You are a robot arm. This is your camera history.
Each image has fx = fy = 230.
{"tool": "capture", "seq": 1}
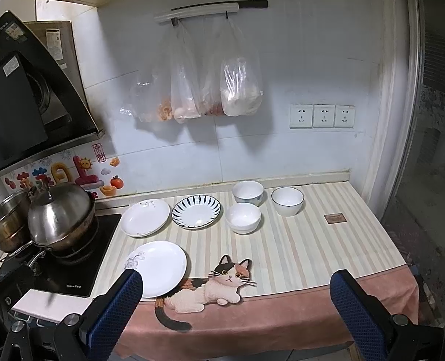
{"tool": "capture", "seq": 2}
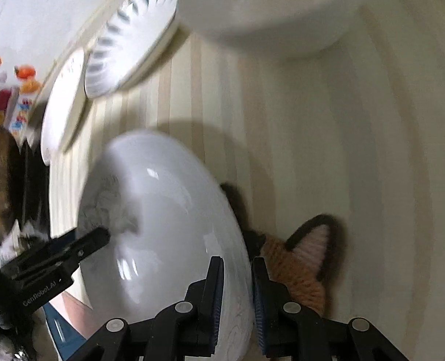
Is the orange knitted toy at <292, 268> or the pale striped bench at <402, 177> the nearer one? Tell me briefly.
The closer one is the pale striped bench.
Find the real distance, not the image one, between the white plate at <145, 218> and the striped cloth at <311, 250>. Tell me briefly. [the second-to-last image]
It comes to 0.612 metres.
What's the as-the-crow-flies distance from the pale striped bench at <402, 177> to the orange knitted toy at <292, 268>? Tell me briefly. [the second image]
Around 0.082 metres, point to point.
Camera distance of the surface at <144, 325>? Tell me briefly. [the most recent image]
The depth is 0.066 metres.
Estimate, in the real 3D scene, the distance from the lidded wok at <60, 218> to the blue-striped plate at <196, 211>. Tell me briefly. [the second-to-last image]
About 0.496 metres apart.
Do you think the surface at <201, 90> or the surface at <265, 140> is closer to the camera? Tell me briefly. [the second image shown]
It's the surface at <265, 140>.
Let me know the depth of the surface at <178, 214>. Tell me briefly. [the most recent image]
Looks like 0.144 metres.
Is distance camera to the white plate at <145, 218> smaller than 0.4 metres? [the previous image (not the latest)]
Nope.
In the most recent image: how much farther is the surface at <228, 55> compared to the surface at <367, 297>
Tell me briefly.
I'd say 0.065 metres.
